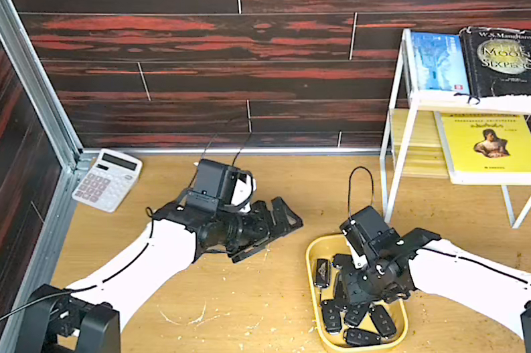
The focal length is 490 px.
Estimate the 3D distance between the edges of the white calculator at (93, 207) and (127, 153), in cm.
14.8
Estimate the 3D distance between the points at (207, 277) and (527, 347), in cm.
65.6
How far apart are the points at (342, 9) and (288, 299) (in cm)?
57.9
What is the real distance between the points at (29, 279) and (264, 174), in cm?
57.2
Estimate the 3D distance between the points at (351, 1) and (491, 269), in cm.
60.0
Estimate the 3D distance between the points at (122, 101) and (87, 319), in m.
0.781
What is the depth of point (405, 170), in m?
0.974
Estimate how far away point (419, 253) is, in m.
0.651
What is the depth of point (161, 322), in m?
0.953
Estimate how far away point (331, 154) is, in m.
1.254
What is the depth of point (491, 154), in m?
0.958
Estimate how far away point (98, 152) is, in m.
1.191
